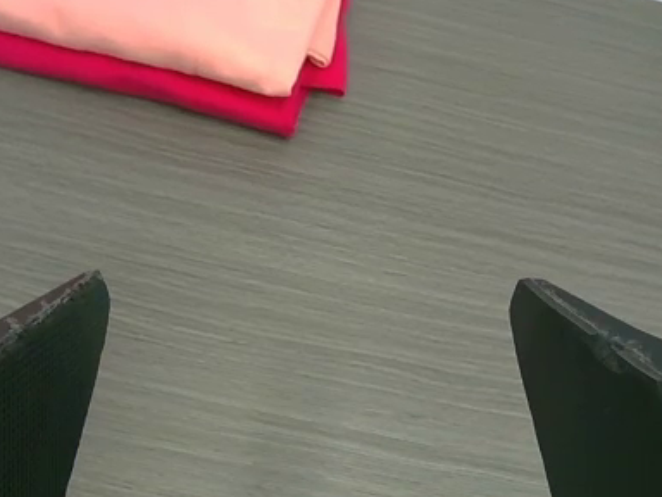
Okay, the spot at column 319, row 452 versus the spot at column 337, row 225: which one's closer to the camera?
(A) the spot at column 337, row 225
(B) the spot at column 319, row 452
B
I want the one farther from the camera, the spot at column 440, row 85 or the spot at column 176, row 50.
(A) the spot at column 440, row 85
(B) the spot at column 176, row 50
A
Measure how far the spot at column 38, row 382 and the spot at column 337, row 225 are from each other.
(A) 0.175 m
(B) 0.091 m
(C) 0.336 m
C
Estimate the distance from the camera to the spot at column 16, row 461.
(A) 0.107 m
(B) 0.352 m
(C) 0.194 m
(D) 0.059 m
A
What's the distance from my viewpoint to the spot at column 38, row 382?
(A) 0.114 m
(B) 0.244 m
A
